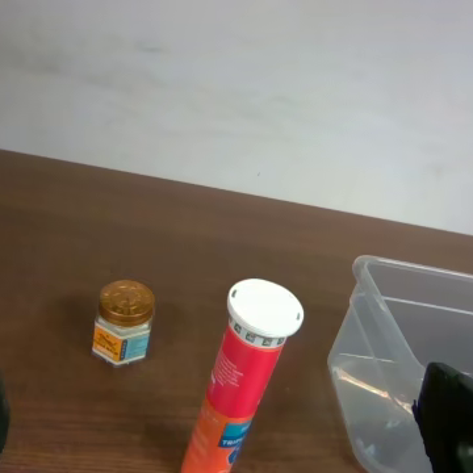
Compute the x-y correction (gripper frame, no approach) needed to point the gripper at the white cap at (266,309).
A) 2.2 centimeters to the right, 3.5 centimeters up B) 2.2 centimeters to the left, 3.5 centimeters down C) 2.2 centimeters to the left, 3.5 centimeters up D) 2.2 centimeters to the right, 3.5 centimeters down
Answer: D
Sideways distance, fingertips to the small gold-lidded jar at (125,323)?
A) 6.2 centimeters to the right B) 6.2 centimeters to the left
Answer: B
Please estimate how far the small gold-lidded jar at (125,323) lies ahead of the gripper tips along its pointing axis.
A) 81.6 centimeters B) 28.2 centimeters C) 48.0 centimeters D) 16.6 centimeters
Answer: D
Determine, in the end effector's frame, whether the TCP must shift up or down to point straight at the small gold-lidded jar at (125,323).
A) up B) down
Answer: B
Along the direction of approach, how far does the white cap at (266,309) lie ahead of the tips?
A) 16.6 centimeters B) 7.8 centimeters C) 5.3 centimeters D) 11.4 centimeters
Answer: B
